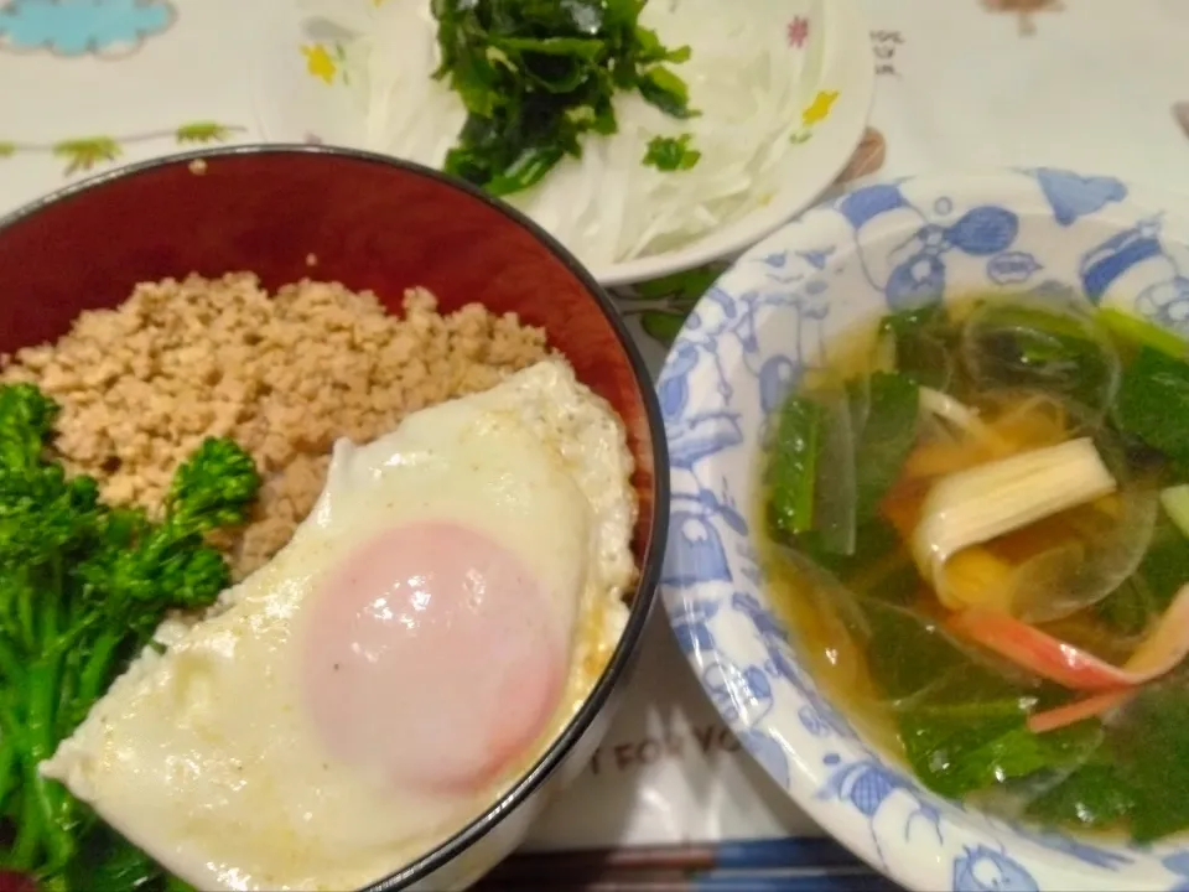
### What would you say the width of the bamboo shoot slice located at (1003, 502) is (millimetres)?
13 millimetres

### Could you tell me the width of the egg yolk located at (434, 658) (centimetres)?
4.0 centimetres

